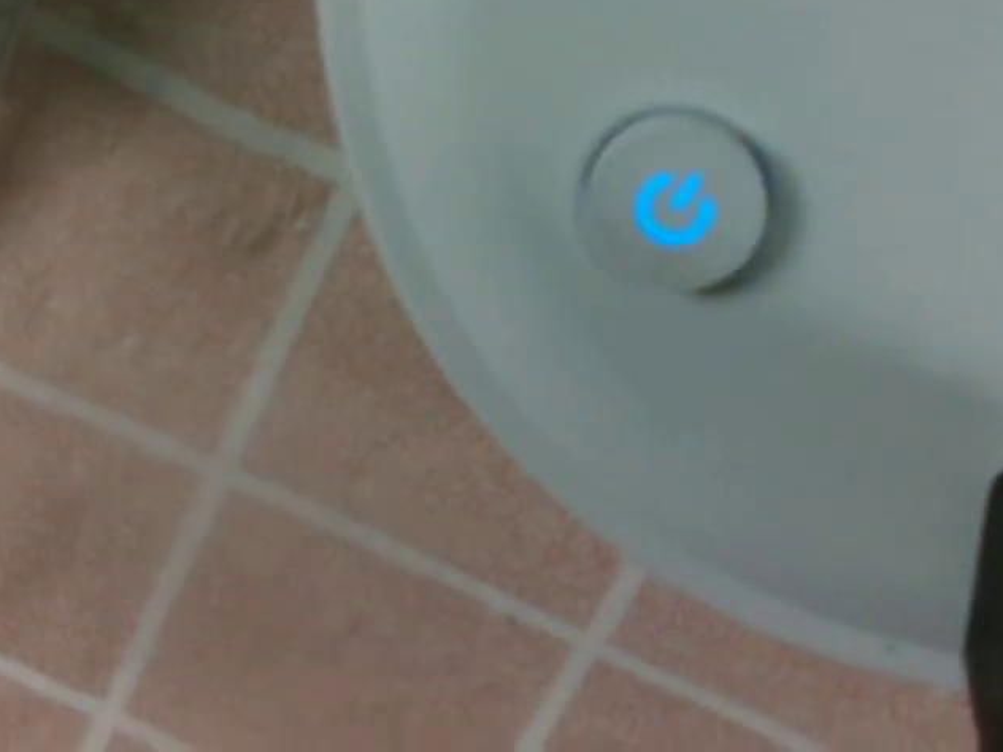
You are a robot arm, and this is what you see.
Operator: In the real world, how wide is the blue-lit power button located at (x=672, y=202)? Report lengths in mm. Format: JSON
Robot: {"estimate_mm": 15}
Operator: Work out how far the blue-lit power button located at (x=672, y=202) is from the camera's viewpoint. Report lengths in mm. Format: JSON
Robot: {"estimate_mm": 117}
